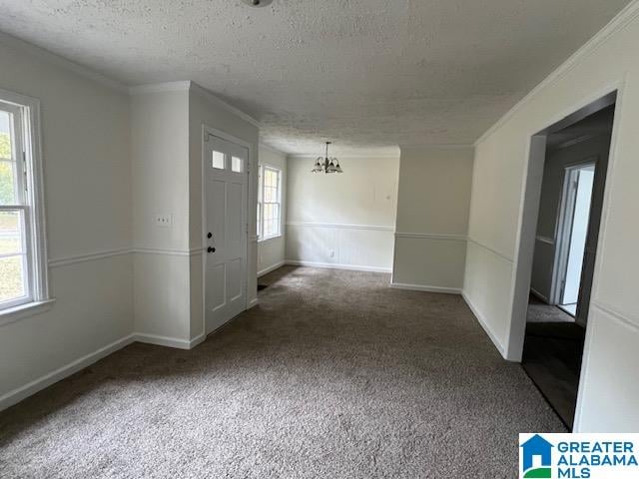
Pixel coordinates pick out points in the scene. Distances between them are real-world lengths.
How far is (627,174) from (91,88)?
3590mm

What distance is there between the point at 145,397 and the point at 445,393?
7.20ft

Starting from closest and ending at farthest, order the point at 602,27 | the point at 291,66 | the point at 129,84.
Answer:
1. the point at 602,27
2. the point at 291,66
3. the point at 129,84

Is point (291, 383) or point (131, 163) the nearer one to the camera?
point (291, 383)

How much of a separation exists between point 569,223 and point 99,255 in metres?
5.89

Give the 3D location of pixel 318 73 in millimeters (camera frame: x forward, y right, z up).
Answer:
(2525, -12, 1287)

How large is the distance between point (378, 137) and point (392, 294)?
7.95ft

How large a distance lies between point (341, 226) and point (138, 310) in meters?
4.43

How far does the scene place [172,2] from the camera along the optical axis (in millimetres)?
1674

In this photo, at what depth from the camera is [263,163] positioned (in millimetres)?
5992

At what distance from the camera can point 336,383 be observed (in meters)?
2.57

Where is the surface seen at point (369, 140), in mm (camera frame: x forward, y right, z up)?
(5043, 780, 1536)

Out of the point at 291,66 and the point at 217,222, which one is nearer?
the point at 291,66

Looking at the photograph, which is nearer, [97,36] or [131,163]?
[97,36]

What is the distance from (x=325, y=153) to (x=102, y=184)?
13.9 ft

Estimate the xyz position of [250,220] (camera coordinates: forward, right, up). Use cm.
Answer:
(406, -86, 24)

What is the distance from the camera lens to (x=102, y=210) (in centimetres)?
278

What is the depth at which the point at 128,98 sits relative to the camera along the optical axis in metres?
2.96

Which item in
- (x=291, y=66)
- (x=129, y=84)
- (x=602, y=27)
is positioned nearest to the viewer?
(x=602, y=27)

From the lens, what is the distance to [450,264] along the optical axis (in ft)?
17.4

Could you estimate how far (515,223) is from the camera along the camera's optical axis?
302 cm

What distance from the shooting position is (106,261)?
285cm

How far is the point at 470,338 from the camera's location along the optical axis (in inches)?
139
